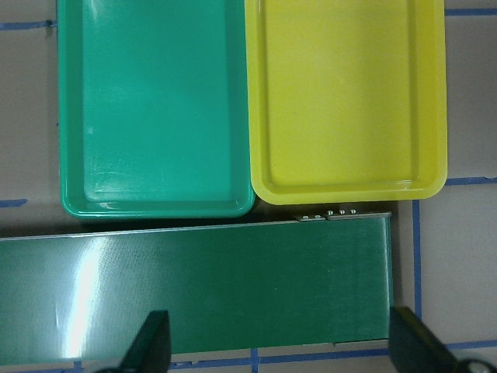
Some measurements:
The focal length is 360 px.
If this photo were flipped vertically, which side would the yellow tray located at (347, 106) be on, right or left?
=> right
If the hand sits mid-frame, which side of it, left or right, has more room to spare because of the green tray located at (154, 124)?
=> right
